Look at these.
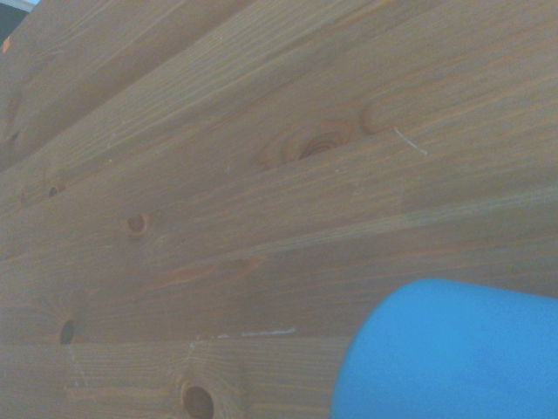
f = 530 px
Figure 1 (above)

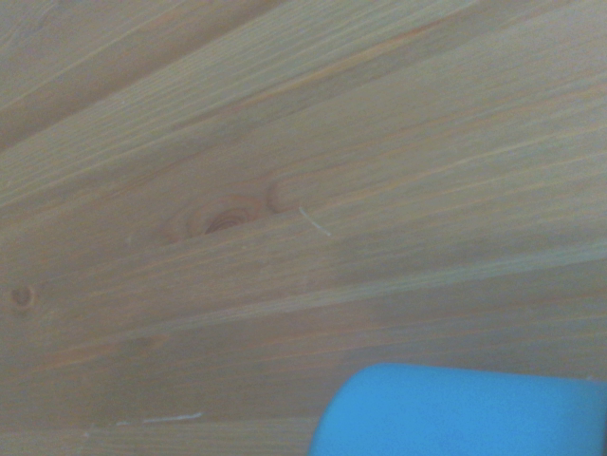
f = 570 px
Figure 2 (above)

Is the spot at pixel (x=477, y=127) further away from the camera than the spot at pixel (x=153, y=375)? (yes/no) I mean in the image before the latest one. no
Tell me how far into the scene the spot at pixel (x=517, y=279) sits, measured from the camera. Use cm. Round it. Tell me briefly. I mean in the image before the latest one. Maybe 20cm.
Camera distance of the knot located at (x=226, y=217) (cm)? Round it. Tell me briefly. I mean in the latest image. 29cm, roughly.
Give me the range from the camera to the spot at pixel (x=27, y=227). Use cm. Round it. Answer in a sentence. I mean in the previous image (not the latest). I'd estimate 54cm.
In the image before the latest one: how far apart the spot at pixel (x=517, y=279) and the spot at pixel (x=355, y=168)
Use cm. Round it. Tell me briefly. Roughly 9cm.
